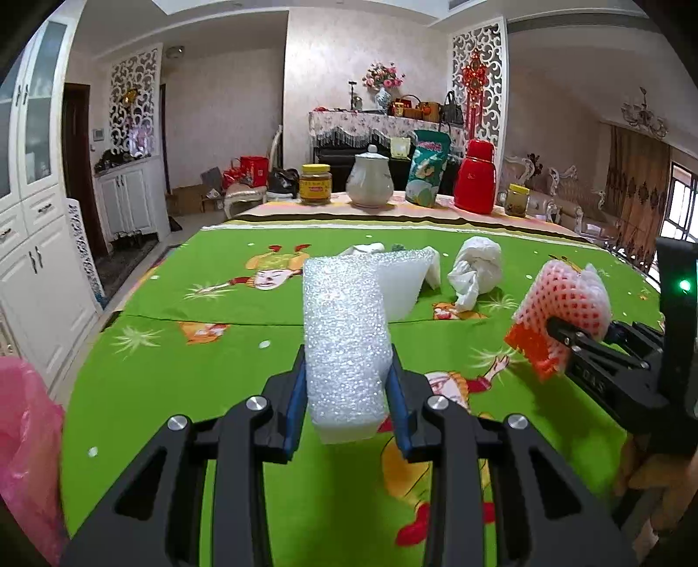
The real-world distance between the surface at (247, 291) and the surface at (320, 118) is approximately 2.22 meters.
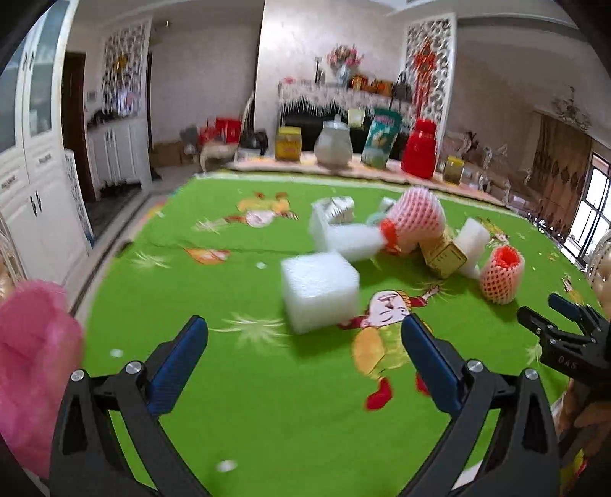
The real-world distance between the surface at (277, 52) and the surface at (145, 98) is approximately 1.79 meters.
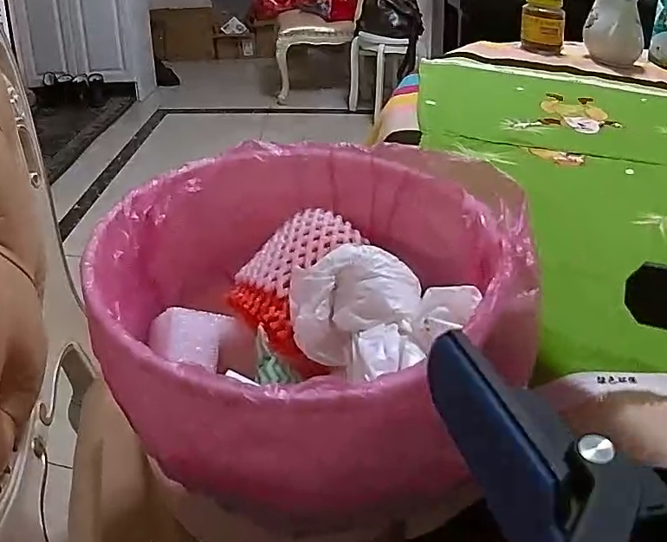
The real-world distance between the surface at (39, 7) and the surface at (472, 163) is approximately 3.32 meters.
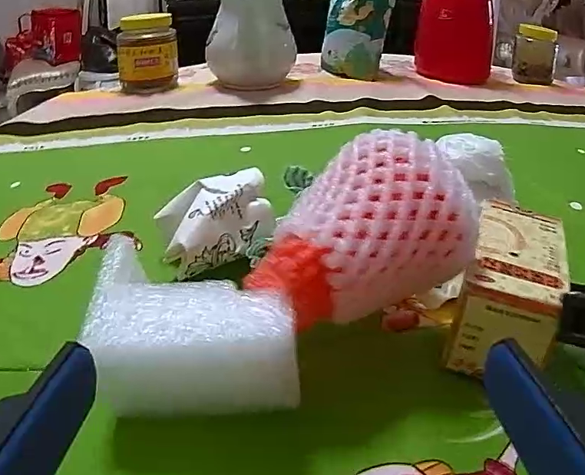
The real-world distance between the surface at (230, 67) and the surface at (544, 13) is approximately 3.32 meters.
